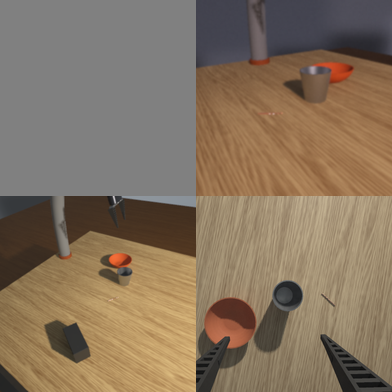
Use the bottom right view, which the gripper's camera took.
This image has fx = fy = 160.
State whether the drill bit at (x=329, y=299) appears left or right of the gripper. right
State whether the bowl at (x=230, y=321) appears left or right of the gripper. left
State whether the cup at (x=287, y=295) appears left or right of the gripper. right
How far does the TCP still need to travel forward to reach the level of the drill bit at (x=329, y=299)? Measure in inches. roughly 12.0 inches
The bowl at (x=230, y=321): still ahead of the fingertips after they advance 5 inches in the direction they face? yes
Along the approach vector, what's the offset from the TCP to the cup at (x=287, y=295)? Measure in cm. roughly 30.3 centimetres
